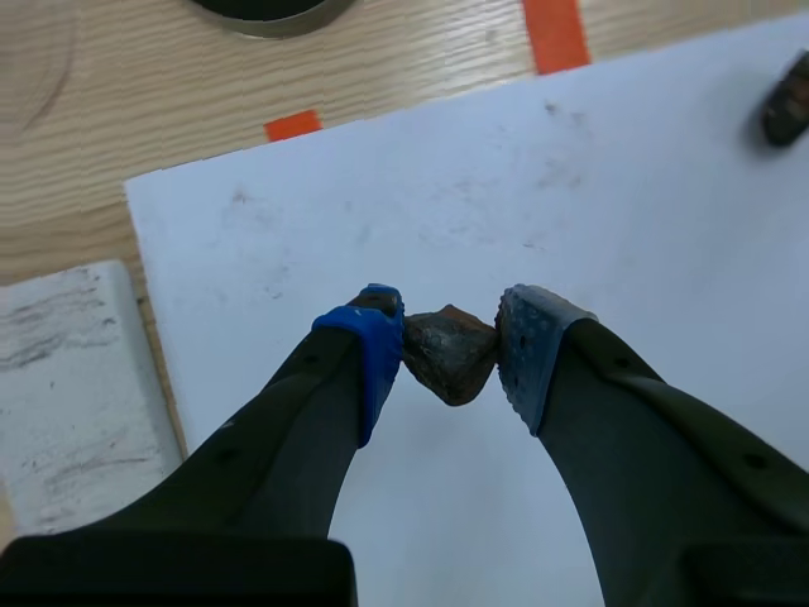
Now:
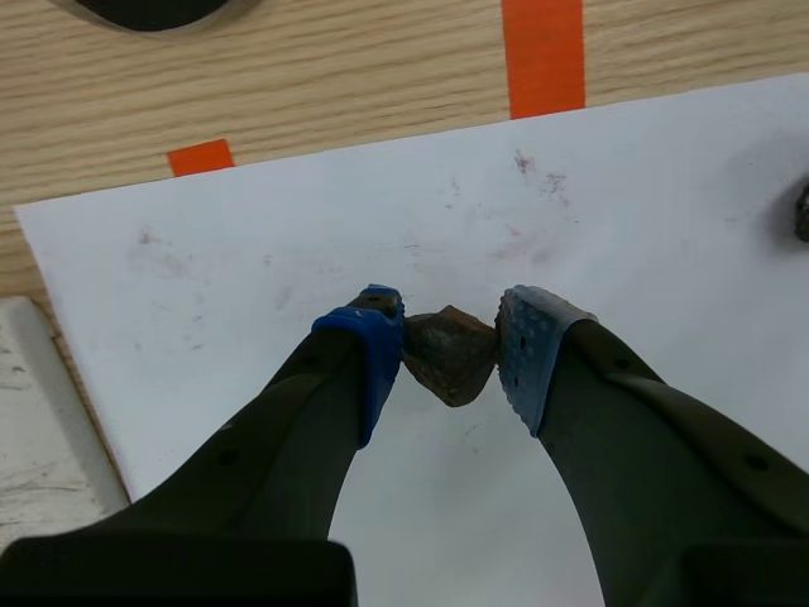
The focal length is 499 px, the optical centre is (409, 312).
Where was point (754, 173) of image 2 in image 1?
[724, 100]
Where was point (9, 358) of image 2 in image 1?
[102, 310]
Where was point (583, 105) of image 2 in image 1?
[590, 62]
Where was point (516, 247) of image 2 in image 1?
[554, 174]
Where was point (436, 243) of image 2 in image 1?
[489, 177]
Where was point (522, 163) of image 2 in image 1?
[551, 108]
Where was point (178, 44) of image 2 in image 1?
[281, 43]
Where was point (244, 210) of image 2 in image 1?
[327, 165]
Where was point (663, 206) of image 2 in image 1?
[663, 131]
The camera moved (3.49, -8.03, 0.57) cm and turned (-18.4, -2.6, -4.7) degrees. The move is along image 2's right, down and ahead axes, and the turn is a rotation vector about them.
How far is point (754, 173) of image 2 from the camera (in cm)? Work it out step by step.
Same point in image 1: (724, 100)
Lens distortion: small
Corrected for the turn = (724, 100) rotated by (18.4, 2.6, 4.7) degrees = (860, -103)
Shift in y = -103 - 173 = -276 px
Pixels from centre = -103 - 312 = -415 px
Depth = (focal length * move down - pixels from centre * move ahead) / shift = (499 * (-8.03) - (-415) * 0.57) / (-276) = (-4006.97 - (-236.55)) / (-276) = -3770.42 / (-276) = 13.7 cm
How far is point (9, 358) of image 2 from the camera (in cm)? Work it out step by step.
Same point in image 1: (102, 310)
Lens distortion: small
Corrected for the turn = (102, 310) rotated by (18.4, 2.6, 4.7) degrees = (122, 120)
Shift in y = 120 - 358 = -238 px
Pixels from centre = 120 - 312 = -192 px
Depth = (focal length * move down - pixels from centre * move ahead) / shift = (499 * (-8.03) - (-192) * 0.57) / (-238) = (-4006.97 - (-109.44)) / (-238) = -3897.53 / (-238) = 16.4 cm
